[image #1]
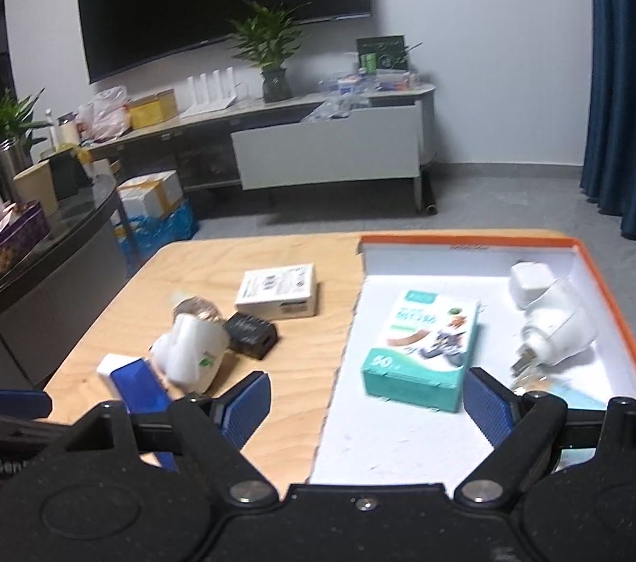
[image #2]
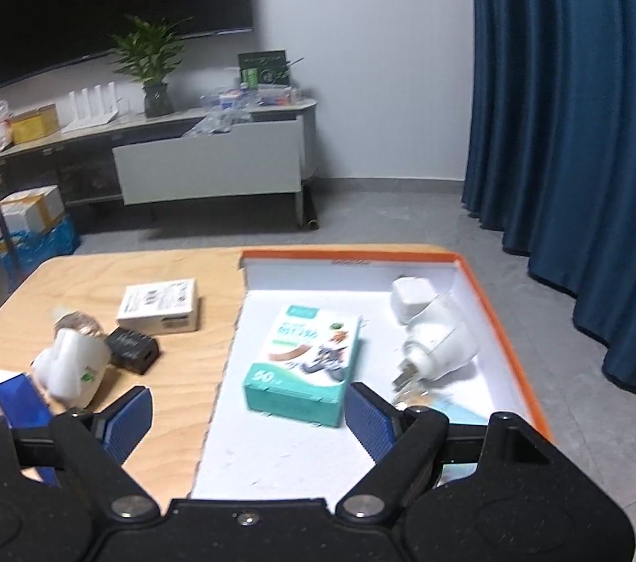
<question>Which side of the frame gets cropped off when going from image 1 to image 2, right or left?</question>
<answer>left</answer>
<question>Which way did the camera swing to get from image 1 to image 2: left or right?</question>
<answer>right</answer>
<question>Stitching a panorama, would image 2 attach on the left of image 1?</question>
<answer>no</answer>
